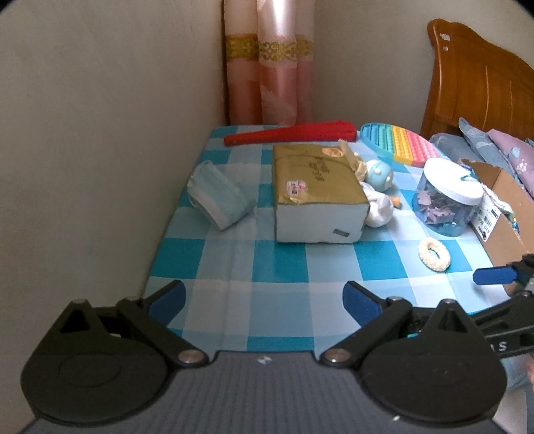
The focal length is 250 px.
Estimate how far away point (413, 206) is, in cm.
31.9
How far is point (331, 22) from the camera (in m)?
0.823
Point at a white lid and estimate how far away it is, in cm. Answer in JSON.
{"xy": [444, 174], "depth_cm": 26.6}
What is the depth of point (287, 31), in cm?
43.4
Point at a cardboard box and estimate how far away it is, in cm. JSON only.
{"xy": [321, 204], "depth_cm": 23.5}
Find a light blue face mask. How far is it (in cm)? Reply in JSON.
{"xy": [214, 195], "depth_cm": 29.1}
